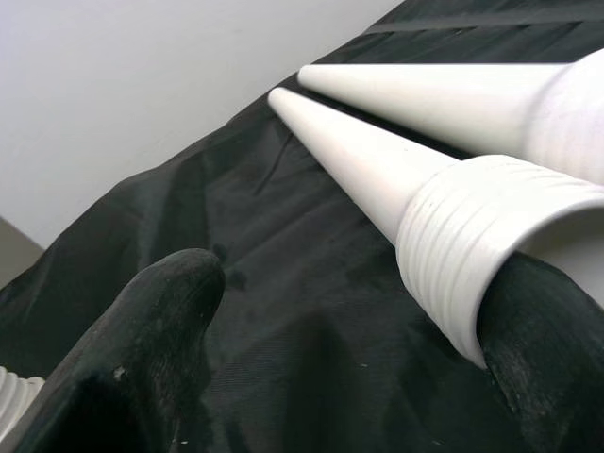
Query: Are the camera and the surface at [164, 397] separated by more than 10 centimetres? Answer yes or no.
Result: no
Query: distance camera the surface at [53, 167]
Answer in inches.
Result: roughly 19.1 inches
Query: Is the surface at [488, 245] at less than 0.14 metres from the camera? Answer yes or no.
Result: yes
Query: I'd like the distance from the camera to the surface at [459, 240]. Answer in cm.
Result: roughly 7.7 centimetres
